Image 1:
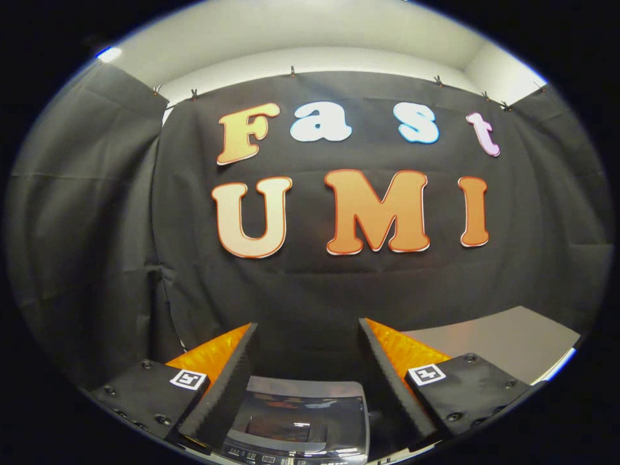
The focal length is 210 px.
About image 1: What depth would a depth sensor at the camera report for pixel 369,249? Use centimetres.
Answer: 67.4 centimeters.
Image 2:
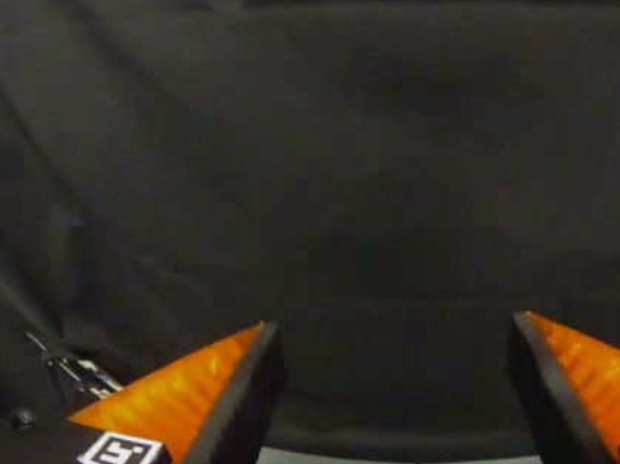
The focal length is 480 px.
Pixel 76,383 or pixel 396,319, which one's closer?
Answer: Pixel 396,319.
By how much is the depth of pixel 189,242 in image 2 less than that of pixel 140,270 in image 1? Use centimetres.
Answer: 11.2 centimeters.
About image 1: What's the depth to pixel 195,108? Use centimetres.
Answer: 83.0 centimeters.
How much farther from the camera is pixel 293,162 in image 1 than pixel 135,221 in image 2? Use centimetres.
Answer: 18.9 centimeters.
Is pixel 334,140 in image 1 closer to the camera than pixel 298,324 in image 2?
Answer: No.
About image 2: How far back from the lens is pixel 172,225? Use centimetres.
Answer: 53.7 centimeters.
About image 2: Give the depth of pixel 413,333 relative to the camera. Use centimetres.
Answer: 57.6 centimeters.
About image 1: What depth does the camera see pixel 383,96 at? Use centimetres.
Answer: 73.4 centimeters.
